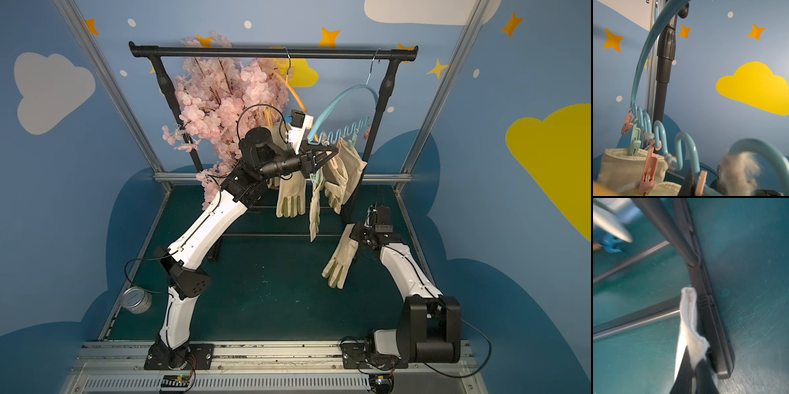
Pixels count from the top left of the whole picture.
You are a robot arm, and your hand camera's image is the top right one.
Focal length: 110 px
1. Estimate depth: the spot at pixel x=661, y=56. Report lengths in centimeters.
Close to 21.4 cm.
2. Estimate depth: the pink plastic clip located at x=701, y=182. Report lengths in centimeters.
Close to 7.1 cm.
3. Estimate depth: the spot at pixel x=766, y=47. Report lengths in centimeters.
Close to 39.7 cm.
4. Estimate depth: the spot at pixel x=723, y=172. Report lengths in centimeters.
Close to 8.2 cm.
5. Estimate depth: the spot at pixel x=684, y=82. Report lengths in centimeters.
Close to 54.1 cm.
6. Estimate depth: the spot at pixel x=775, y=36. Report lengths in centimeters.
Close to 38.2 cm.
